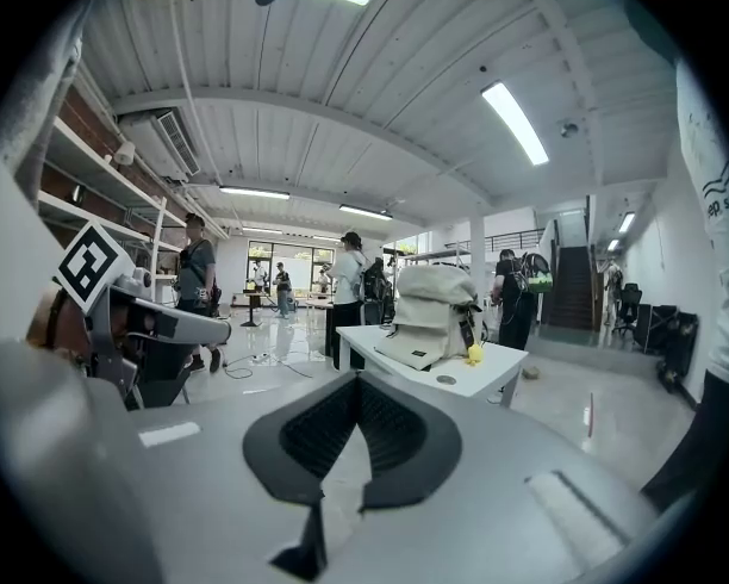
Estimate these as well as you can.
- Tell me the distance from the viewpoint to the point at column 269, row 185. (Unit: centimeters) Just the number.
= 268.7
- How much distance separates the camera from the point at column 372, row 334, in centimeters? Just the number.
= 97.6
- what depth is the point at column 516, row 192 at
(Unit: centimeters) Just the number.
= 246.0
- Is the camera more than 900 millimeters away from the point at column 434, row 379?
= no
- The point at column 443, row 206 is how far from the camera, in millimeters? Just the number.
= 3468
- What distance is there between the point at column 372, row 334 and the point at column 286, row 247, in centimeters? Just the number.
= 449.3
